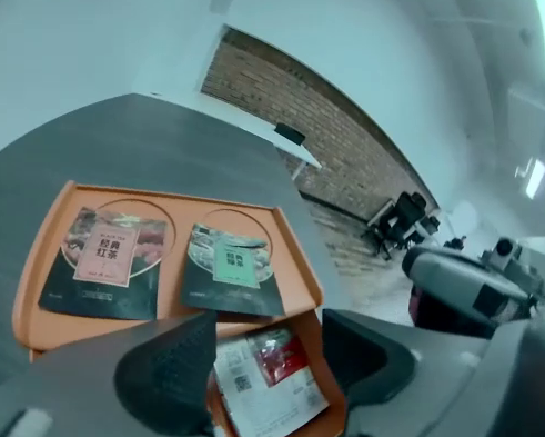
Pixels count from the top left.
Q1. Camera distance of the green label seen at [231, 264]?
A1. Around 13 centimetres.

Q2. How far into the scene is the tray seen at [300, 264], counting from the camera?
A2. It's roughly 18 centimetres from the lens.

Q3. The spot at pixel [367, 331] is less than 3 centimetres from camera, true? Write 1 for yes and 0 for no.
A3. 0

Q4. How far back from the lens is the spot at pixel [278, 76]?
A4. The spot at pixel [278, 76] sits about 127 centimetres away.

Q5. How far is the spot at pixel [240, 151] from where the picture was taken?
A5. It's about 54 centimetres away.

